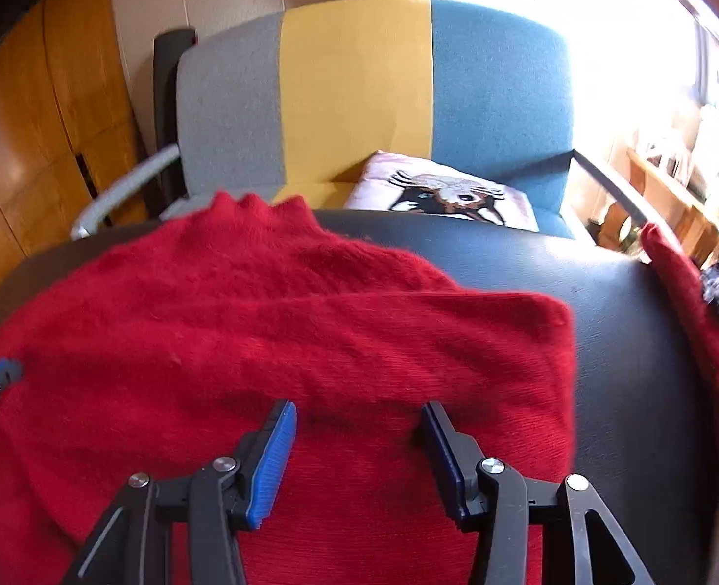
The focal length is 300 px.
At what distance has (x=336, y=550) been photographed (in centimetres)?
8.2

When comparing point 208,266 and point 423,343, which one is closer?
point 423,343

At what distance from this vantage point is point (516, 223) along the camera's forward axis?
507 millimetres

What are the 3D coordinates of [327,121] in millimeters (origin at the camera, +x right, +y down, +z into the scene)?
(-79, -435, 675)

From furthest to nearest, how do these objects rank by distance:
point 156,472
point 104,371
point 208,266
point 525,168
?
point 525,168, point 208,266, point 104,371, point 156,472

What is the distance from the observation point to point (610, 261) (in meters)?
0.224

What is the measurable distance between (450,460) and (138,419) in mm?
151

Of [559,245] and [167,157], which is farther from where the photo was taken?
[167,157]

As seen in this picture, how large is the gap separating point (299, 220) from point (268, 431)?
193 mm

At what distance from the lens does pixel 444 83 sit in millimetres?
567

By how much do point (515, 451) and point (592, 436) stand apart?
67mm

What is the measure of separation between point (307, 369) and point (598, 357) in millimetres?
187

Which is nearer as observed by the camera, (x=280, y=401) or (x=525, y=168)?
(x=280, y=401)

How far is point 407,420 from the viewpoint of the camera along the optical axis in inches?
4.73

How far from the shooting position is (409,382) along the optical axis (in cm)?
13.2

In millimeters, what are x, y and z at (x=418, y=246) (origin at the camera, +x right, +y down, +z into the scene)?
(46, -37, 236)

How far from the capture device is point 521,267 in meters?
0.215

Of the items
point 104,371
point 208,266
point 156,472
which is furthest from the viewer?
point 208,266

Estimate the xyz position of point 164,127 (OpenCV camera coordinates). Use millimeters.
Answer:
(-677, -607, 784)

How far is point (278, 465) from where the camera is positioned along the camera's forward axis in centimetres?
8.7

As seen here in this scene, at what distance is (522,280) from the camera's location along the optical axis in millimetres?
205

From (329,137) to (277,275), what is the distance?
63.6 cm

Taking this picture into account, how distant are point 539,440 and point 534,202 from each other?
749 millimetres
